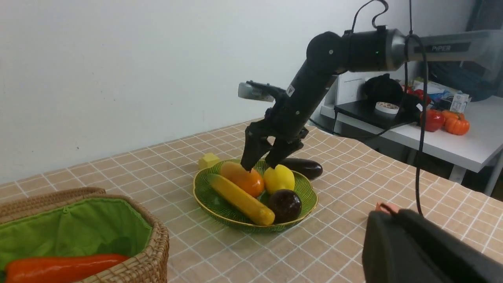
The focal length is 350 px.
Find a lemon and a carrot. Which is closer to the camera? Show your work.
Lemon: at (278, 176), depth ≈ 71.1 cm
Carrot: at (33, 269), depth ≈ 40.0 cm
Compare the depths: 40.0 < 71.1
Closer to the camera: carrot
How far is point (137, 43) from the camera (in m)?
0.780
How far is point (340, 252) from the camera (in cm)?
62.7
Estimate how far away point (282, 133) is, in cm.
56.8
